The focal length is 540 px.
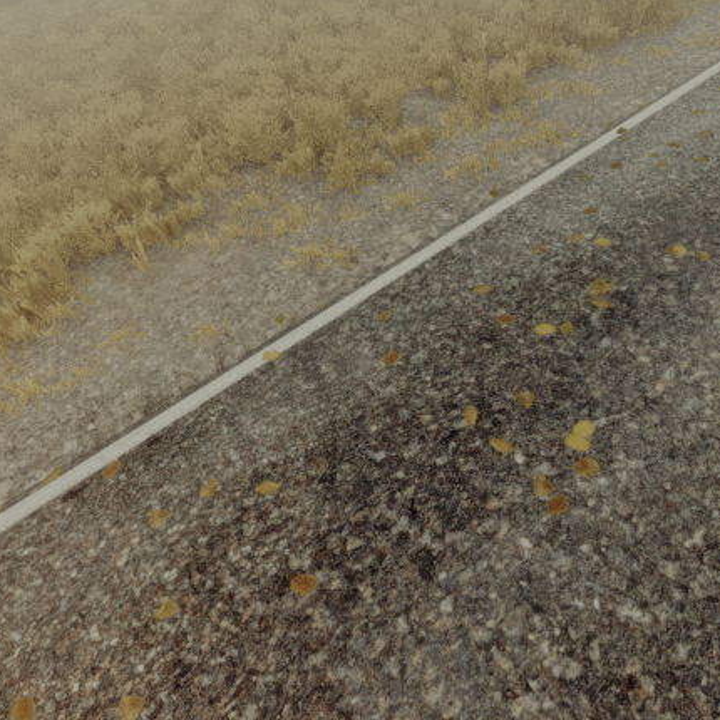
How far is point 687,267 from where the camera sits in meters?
4.14

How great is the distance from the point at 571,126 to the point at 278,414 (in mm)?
4911

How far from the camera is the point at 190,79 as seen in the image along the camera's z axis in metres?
9.04

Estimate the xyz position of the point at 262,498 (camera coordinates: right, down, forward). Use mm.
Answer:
(-605, 866, 3660)

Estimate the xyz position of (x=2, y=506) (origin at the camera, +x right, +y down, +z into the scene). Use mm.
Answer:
(-2482, 997, 4246)

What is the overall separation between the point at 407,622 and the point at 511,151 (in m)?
5.29

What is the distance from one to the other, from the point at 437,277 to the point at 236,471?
2.32m

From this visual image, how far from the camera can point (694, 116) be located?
225 inches

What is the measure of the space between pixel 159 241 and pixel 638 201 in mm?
5191

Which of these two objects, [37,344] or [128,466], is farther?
[37,344]

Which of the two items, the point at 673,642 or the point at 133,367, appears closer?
the point at 673,642

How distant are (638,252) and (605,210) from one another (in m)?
0.71

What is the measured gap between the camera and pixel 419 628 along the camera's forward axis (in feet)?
9.58

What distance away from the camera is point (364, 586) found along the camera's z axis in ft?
10.3

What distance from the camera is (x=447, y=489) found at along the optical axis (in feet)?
11.1

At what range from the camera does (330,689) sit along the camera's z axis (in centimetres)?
285

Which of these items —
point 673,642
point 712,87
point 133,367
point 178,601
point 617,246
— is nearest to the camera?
point 673,642

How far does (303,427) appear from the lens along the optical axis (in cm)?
396

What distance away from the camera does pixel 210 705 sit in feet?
9.67

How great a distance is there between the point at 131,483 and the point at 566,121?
6338mm

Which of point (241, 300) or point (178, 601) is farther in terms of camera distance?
point (241, 300)

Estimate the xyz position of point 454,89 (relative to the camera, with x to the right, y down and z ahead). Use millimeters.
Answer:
(1448, -4145, 7697)

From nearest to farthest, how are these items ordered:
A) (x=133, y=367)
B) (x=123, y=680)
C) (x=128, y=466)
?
(x=123, y=680) → (x=128, y=466) → (x=133, y=367)
